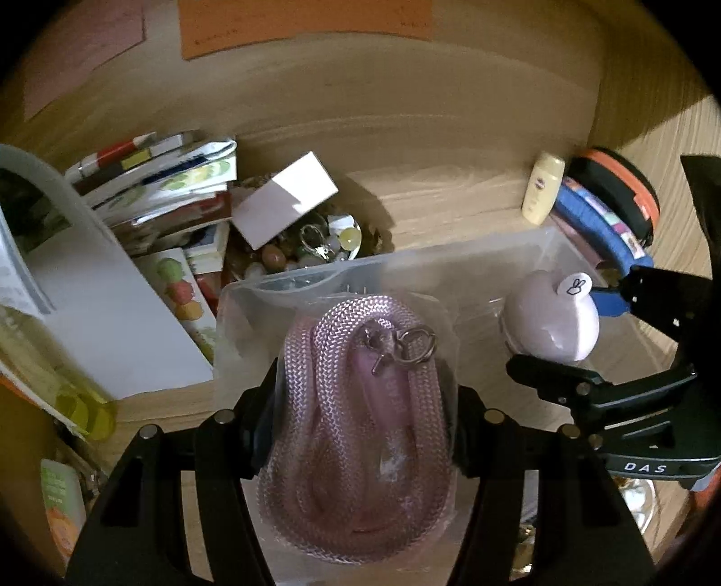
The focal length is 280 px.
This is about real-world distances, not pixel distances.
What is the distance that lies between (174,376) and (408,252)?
0.646 feet

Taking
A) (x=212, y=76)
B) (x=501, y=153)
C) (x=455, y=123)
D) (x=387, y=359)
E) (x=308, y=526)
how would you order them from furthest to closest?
(x=501, y=153) > (x=455, y=123) > (x=212, y=76) > (x=387, y=359) > (x=308, y=526)

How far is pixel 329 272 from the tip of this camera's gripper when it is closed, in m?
0.062

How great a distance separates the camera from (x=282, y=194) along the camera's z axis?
16.9 cm

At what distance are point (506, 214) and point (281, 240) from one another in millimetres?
306

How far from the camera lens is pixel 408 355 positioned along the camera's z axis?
0.341 ft

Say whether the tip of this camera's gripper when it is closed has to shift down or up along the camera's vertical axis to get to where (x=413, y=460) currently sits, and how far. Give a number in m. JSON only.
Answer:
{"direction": "down", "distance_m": 0.021}

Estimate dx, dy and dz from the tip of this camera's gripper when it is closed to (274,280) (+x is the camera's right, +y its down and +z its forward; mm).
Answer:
(-51, -41, 30)

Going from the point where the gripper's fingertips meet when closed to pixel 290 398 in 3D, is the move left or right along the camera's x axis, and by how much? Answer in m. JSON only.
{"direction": "left", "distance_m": 0.024}

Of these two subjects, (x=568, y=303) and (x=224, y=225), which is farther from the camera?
(x=224, y=225)

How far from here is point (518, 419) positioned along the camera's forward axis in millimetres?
161

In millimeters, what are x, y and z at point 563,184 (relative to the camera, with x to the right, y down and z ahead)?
(276, -144, 280)

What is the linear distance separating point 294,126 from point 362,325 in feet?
0.603

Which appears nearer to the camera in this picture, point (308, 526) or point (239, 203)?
point (308, 526)

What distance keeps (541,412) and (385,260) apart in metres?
0.164

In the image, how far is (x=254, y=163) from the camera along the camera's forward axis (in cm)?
20.9

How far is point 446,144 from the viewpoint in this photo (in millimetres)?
253

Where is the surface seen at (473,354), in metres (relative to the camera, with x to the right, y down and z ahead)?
(0.089, 0.049, 0.200)

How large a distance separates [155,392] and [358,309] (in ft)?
0.664

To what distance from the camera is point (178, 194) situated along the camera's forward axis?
11.3 centimetres

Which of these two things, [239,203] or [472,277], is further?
[472,277]

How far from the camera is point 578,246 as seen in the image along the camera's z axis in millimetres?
284

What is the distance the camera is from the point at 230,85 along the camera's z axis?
0.504ft

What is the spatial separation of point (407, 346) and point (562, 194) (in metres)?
0.340

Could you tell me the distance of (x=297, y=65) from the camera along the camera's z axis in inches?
6.31

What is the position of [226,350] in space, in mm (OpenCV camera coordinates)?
(-70, 31, 132)

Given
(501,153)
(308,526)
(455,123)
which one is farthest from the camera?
(501,153)
